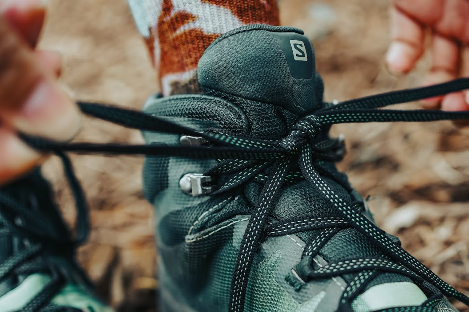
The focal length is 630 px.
Input: I'm trying to figure out how much farther back the point at column 443, row 255 is than the hiking boot at column 326, row 272. Any idea? Give it in inches. Return JSON.
Output: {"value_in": 7}
Input: I'm trying to figure out how much farther back the point at column 30, row 284 is than the point at column 349, row 261. Any idea? Give it in inches. Return JSON.
Output: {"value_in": 3}
Input: Is the gap between the camera and the boot tongue at column 263, row 67 smaller than 20 inches? Return JSON.
Output: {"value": true}
